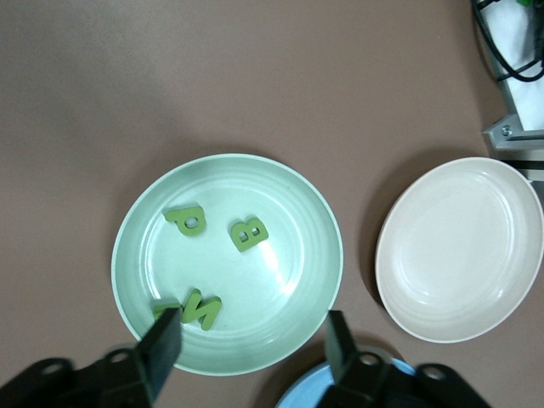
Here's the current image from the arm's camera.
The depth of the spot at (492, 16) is twelve inches.
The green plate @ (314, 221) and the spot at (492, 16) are ten inches apart.
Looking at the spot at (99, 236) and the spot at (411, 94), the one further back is the spot at (411, 94).
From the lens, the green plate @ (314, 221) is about twelve inches away.
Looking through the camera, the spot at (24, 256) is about ten inches away.
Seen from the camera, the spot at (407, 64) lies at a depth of twelve inches.
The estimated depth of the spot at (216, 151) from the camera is eleven inches.
